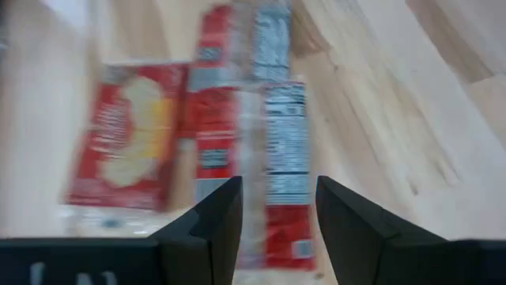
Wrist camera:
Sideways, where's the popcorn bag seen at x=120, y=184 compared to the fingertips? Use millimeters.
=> It's 140 mm to the left.
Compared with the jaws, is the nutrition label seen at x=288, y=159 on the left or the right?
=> Right, judging by the image.
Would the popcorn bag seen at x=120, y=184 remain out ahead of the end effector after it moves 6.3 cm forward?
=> yes
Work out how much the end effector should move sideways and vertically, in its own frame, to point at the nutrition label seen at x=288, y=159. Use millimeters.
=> Shift 19 mm to the right and 33 mm down.
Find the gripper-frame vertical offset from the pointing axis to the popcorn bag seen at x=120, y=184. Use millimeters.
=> For the arm to point straight at the popcorn bag seen at x=120, y=184, its up/down shift in the gripper's frame is 68 mm down.
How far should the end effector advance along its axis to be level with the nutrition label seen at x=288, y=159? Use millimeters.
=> Around 103 mm forward.
